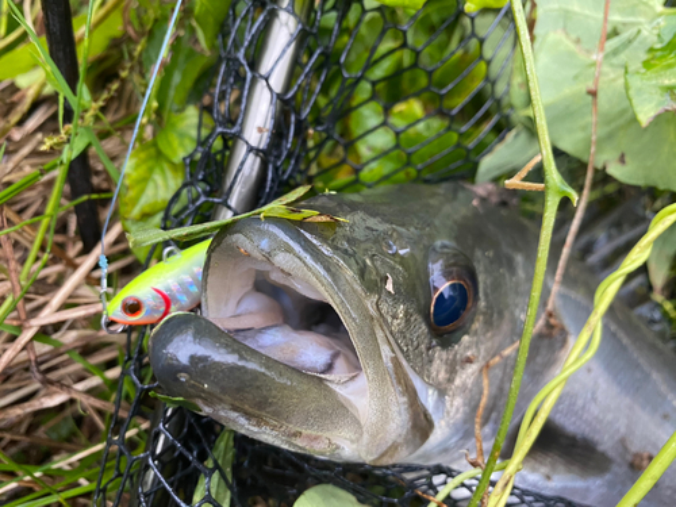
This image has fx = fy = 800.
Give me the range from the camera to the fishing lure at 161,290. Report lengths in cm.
27.0 cm

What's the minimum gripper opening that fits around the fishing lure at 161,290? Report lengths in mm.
17 mm

